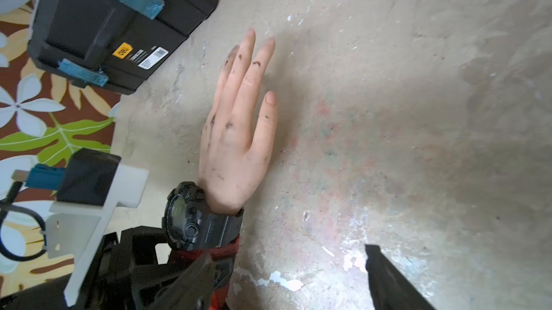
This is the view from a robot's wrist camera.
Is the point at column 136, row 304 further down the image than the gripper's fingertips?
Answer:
Yes.
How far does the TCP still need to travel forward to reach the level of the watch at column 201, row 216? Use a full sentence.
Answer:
The watch at column 201, row 216 lies ahead of the gripper tips, along the gripper axis, by 7 centimeters.
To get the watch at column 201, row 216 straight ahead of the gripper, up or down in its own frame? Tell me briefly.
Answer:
It's down in the gripper's frame.
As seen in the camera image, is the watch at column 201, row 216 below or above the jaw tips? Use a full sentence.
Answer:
In the camera image, the watch at column 201, row 216 is above the jaw tips.
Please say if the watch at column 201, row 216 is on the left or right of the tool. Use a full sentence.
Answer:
To center on the watch at column 201, row 216, the arm must translate left.
